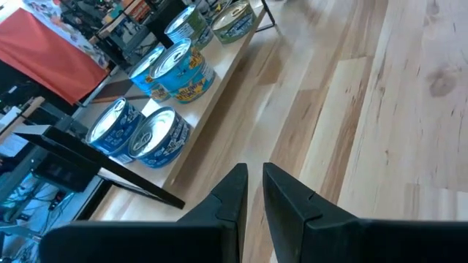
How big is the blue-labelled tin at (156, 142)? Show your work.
Actual size: about 7.8 cm
Edges: (142, 162), (178, 114)
Apparent size = sqrt((178 - 142)^2 + (162 - 114)^2) = 60 px
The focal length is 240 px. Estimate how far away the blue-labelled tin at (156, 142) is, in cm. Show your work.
Depth = focal length * actual size / apparent size = 240 * 7.8 / 60 = 31.2 cm
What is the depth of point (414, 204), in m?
0.18
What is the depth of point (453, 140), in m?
0.19
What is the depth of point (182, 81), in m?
0.36
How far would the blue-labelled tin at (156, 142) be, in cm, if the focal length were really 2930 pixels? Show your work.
Depth = focal length * actual size / apparent size = 2930 * 7.8 / 60 = 380.9 cm
